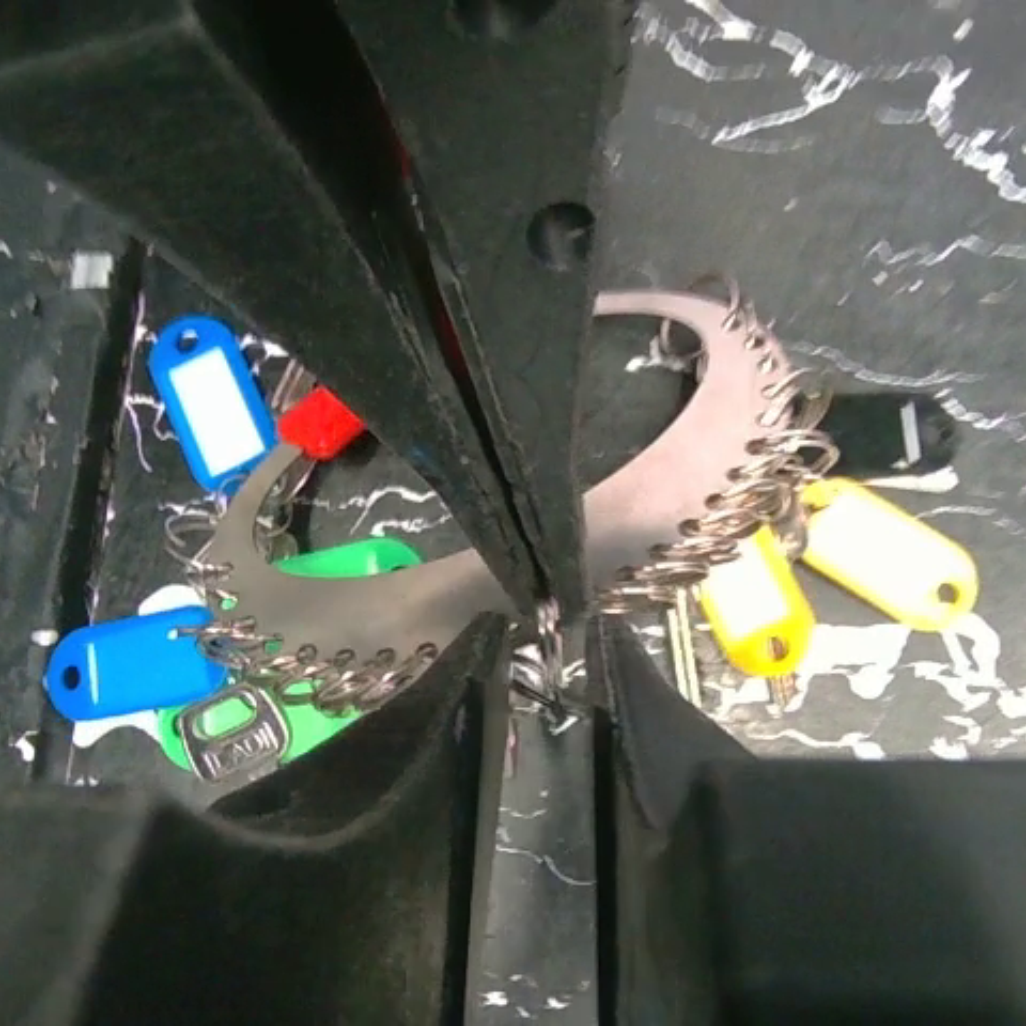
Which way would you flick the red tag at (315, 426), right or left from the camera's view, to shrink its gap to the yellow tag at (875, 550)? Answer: right
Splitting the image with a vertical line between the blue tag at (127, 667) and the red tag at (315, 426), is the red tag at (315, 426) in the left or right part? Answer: right
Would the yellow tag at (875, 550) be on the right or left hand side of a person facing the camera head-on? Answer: left
